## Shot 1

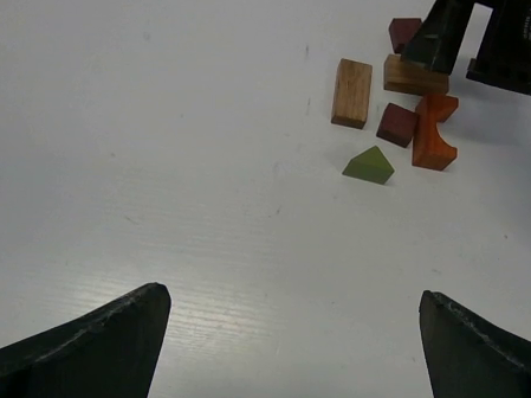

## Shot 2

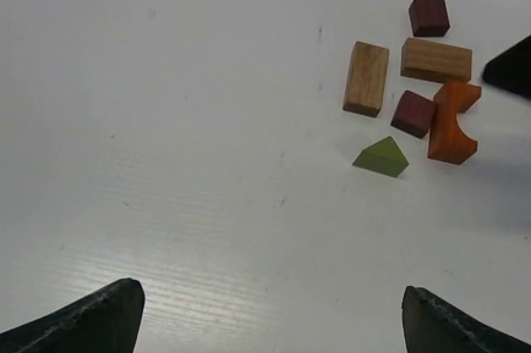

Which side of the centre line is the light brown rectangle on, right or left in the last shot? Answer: Right
